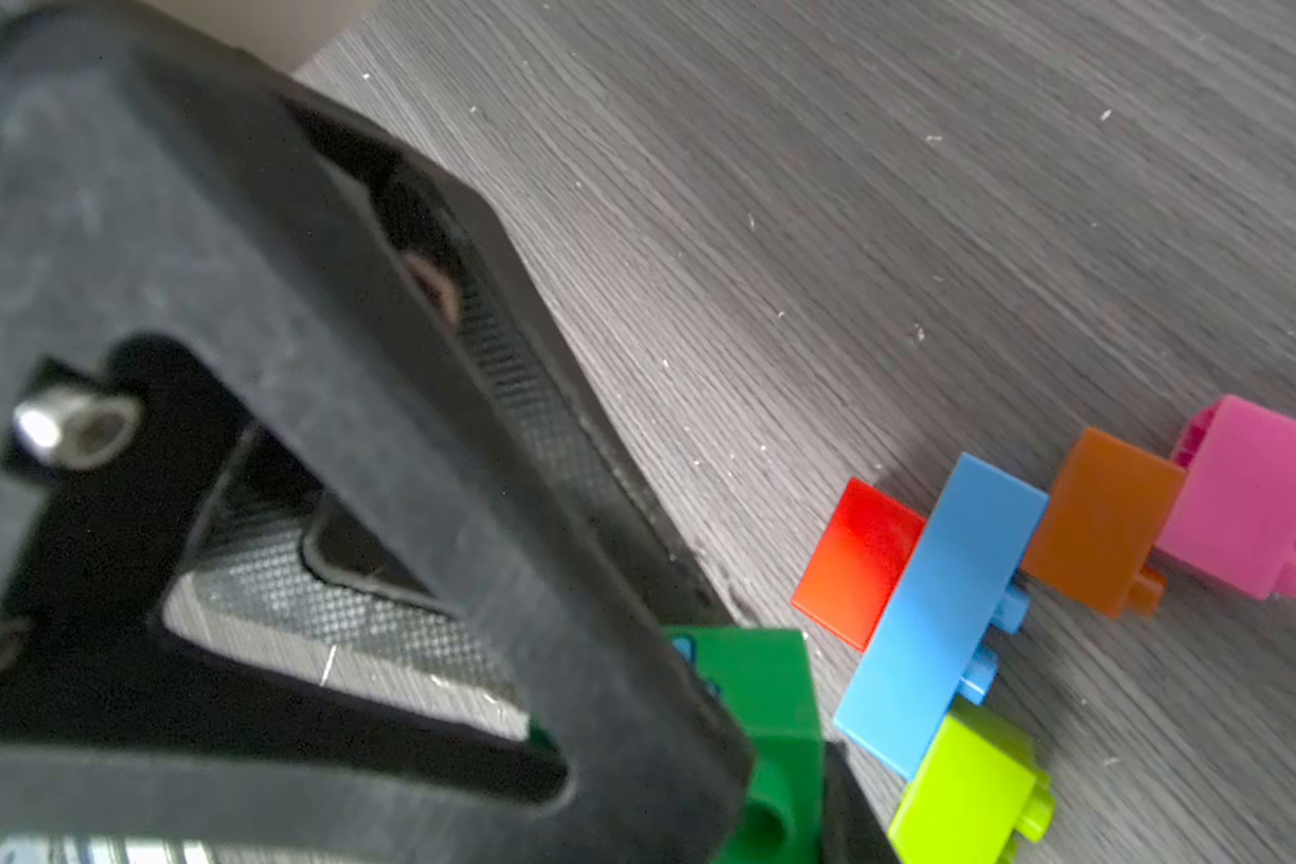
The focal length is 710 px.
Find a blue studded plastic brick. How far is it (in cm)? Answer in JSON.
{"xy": [928, 663], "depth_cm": 14.9}
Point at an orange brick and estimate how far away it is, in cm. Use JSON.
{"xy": [1119, 486], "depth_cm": 14.1}
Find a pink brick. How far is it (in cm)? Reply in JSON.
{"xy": [1267, 477], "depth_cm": 13.1}
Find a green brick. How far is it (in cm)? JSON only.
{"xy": [977, 795], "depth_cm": 14.1}
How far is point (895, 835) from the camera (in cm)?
14.6
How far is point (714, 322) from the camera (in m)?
0.222
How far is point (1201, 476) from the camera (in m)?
0.135
